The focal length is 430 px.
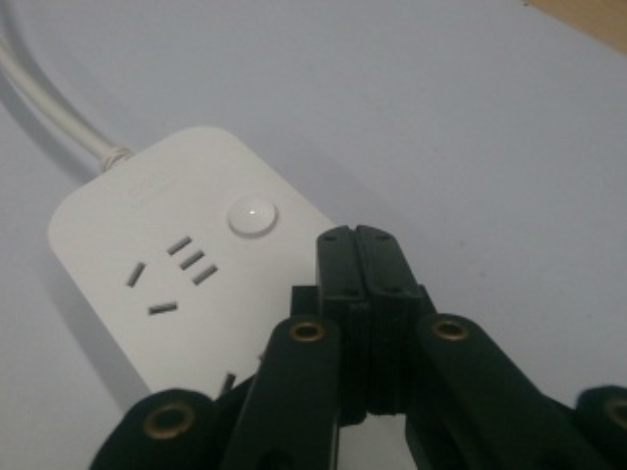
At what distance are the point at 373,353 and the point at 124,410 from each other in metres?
0.09

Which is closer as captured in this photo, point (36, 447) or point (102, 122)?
point (36, 447)

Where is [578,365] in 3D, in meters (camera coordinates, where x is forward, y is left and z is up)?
(0.141, -0.087, -0.043)

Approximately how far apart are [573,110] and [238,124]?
0.520ft

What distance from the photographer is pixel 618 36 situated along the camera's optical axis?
245mm

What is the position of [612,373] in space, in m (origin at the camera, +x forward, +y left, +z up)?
(0.140, -0.098, -0.045)

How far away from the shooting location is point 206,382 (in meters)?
0.10

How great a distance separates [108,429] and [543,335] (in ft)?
0.47

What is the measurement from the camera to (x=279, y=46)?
22.3 centimetres

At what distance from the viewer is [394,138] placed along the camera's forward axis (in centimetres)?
19.1

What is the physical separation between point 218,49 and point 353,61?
70 millimetres

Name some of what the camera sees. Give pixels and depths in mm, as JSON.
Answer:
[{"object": "power strip", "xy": [177, 265], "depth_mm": 120}]

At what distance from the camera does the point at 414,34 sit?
232 millimetres

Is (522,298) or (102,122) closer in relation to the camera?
(522,298)

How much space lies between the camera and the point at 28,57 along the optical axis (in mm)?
213

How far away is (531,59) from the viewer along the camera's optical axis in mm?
223

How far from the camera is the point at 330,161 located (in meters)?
0.18

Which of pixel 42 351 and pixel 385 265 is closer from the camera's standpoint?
pixel 385 265
